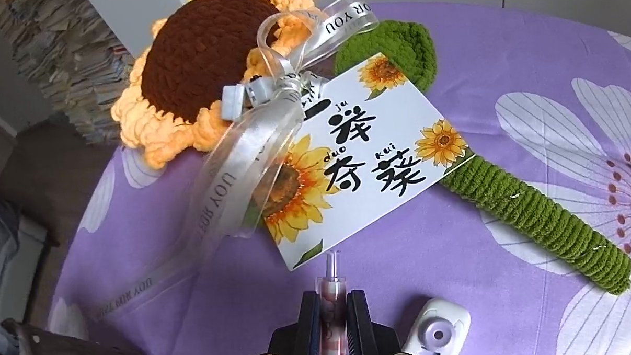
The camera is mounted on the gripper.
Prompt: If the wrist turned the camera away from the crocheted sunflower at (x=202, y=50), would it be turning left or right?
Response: Right

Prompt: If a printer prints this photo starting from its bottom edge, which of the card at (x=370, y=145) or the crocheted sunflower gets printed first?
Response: The card

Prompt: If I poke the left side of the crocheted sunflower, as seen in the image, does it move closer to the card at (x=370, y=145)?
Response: Yes

